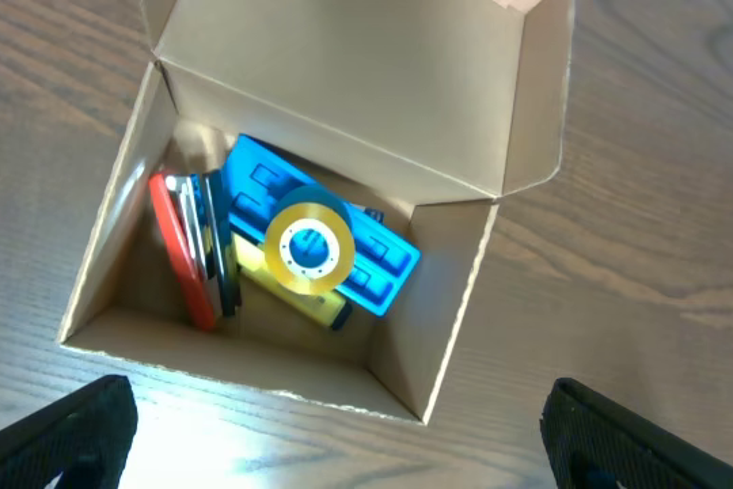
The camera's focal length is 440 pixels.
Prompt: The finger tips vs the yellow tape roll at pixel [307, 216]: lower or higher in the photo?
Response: lower

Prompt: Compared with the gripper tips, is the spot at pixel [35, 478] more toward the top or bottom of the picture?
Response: bottom

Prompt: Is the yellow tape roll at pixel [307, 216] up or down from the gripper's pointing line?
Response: down

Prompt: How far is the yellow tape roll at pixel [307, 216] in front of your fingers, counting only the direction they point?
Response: 169 mm

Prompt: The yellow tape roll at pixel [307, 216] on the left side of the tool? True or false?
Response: true

